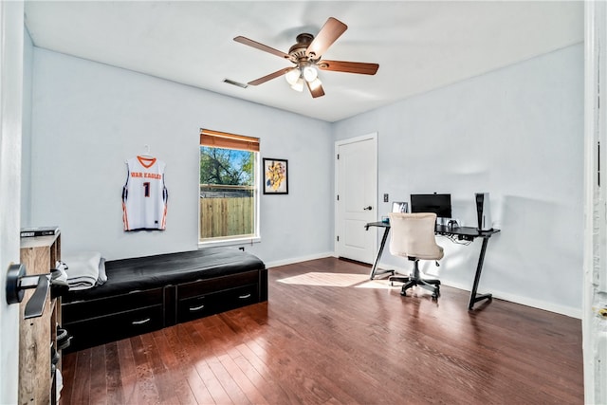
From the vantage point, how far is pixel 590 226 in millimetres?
448

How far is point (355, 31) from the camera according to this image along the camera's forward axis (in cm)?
238

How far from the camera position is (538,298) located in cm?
283

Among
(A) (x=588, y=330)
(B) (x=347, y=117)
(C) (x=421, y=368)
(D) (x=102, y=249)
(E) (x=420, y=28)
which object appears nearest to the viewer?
(A) (x=588, y=330)

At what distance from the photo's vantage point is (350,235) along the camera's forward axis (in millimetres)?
4938

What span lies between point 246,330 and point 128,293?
1035 millimetres

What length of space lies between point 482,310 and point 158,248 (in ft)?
12.4

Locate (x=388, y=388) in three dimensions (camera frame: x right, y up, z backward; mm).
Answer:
(531, -1162, -1649)

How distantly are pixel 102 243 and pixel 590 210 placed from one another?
3726 mm

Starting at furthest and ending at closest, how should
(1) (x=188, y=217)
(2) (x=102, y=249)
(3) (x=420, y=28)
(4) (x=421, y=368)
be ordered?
(1) (x=188, y=217) > (2) (x=102, y=249) > (3) (x=420, y=28) > (4) (x=421, y=368)

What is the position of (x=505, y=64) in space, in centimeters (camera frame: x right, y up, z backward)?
(229, 156, -299)

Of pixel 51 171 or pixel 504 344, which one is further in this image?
pixel 51 171

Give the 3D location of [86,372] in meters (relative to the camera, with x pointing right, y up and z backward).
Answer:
(-1.46, -1.15, -1.78)

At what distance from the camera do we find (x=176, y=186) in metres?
3.46

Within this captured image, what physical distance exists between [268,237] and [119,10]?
3203mm

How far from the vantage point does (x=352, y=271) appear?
4184 mm

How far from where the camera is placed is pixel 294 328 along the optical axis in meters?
2.38

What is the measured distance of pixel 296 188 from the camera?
15.5 ft

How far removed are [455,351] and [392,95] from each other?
10.8 ft

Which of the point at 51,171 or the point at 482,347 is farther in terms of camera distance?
the point at 51,171

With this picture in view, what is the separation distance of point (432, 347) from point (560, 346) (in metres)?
1.02

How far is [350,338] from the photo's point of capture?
2.23m

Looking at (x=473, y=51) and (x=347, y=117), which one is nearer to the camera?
(x=473, y=51)
